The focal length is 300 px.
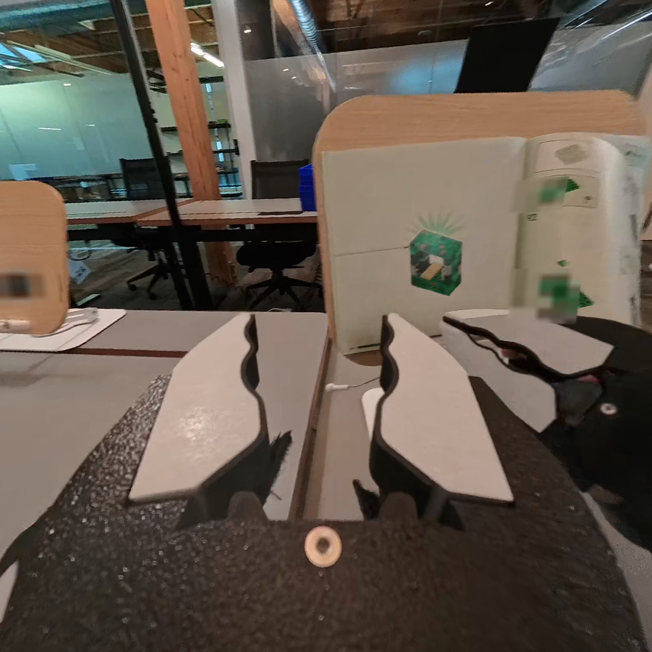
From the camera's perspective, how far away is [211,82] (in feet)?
10.673

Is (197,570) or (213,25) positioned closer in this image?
(197,570)

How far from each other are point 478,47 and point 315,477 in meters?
1.563

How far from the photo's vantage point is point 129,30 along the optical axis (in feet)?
4.204

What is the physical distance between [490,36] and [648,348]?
4.891 ft

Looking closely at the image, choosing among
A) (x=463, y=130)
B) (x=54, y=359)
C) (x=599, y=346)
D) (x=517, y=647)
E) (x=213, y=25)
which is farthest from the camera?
(x=213, y=25)

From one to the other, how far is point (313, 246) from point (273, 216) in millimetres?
607

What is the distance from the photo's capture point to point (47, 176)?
385.0cm

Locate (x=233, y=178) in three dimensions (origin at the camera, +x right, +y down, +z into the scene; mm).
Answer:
(-1133, -1774, 3728)

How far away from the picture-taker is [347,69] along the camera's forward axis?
3102 mm

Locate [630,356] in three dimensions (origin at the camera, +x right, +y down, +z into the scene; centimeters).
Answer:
(16.4, 1.7, 16.6)

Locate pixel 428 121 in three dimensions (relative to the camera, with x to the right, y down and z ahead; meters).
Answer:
(0.088, -0.174, 0.269)

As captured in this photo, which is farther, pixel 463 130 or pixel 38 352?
pixel 38 352

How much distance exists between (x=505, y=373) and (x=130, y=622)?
0.209m

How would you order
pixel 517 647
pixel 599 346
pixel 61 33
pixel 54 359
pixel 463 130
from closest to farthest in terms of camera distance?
pixel 517 647
pixel 599 346
pixel 463 130
pixel 54 359
pixel 61 33

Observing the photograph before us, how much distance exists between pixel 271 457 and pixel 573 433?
27.3 cm

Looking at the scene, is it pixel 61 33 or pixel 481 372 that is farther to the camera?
pixel 61 33

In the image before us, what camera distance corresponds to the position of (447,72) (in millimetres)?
3060

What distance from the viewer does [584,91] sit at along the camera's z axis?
296 mm

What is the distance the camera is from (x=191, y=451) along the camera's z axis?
2.63 inches

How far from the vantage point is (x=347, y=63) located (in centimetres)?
307.8

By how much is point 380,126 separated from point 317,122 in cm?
367.9

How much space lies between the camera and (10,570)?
0.644 ft
